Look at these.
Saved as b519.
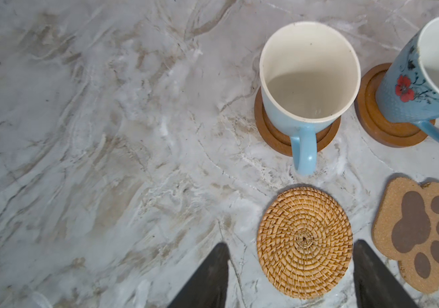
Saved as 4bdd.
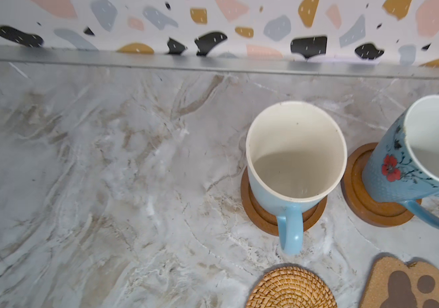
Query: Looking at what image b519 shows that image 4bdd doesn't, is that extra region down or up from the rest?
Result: down
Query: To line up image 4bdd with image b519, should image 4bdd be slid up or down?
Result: up
